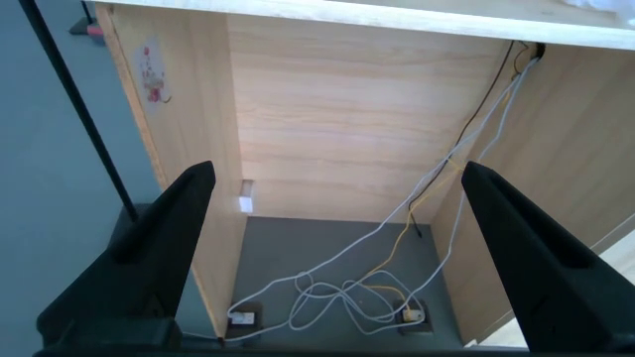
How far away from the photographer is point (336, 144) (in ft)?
3.582

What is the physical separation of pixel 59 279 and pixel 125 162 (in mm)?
492

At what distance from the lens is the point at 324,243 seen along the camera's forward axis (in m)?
1.301

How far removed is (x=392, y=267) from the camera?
127.0cm

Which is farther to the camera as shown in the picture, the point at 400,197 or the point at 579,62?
the point at 400,197

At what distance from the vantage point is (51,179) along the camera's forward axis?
134.3 centimetres

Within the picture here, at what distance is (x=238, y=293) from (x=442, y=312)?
70.9 cm

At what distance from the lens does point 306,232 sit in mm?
1324

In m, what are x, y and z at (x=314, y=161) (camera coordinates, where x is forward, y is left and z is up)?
(1.142, 0.009, 0.114)

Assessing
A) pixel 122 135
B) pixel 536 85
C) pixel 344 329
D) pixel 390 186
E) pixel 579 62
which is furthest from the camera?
pixel 122 135

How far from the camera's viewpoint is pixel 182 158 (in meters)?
0.556

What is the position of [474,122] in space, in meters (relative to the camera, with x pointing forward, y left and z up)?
(1.029, -0.483, 0.224)

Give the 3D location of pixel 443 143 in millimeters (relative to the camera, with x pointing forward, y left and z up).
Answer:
(1096, -410, 170)

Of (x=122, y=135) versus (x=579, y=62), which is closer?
(x=579, y=62)

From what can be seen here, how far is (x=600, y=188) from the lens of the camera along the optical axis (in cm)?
66.8

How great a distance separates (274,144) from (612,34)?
0.870 metres

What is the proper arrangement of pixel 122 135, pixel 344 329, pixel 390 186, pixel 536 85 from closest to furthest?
1. pixel 536 85
2. pixel 344 329
3. pixel 390 186
4. pixel 122 135

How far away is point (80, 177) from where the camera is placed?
1355mm

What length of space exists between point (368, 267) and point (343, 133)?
1.680 feet

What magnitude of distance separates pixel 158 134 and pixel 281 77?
533mm

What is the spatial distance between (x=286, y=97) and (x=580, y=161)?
717mm

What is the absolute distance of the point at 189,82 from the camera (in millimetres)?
563

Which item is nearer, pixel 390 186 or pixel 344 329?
pixel 344 329
